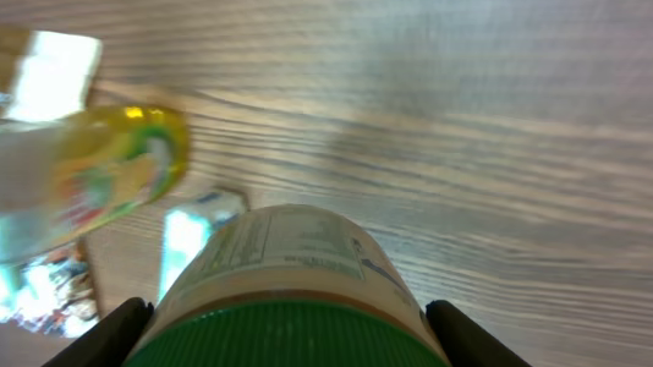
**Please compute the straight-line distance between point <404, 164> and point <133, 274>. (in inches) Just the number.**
8.3

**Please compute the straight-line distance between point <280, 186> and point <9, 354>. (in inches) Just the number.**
12.2

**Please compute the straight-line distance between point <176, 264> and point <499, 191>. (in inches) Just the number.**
7.2

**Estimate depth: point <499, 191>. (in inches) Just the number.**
8.9

